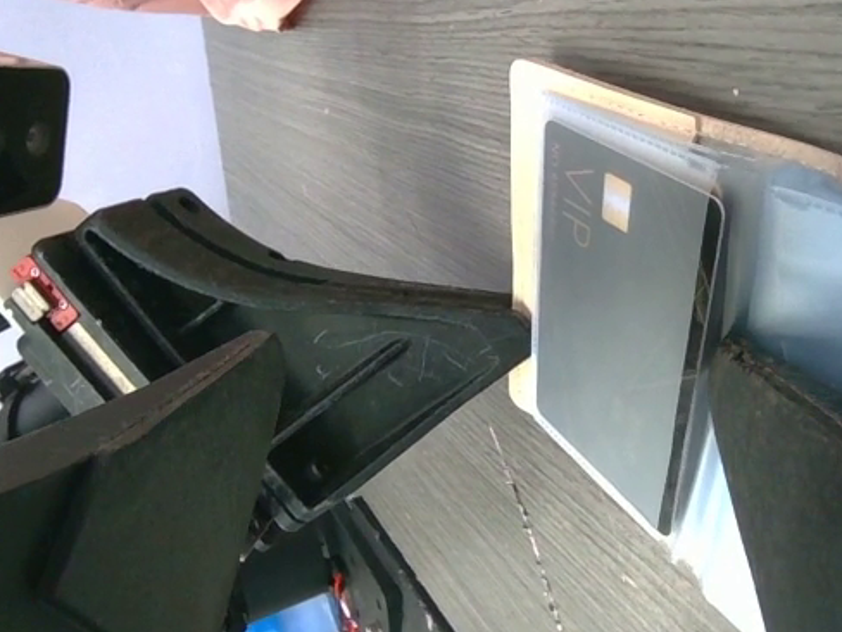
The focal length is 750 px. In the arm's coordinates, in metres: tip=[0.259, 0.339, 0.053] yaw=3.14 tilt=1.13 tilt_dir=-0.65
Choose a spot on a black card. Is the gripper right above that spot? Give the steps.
Black card: pixel (628, 225)
Spot straight below the gripper: (616, 321)
Error right in the image: about 0.004 m
Error up in the image: about 0.023 m
Image right, in the arm's axes = (cos(yaw), sin(yaw)) = (cos(3.14), sin(3.14)) = (-1.000, 0.002)
Image up, in the arm's axes = (-sin(yaw), cos(yaw)) = (-0.002, -1.000)
Move = error right * image right + error up * image up = 0.004 * (-1.000, 0.002) + 0.023 * (-0.002, -1.000) = (-0.004, -0.023) m
New position = tip + move = (0.259, 0.339) + (-0.004, -0.023) = (0.255, 0.316) m
Length of the move = sqrt((-0.004)^2 + (-0.023)^2) = 0.023 m
Lined up (within 0.02 m)? 0.023 >= 0.02, so no
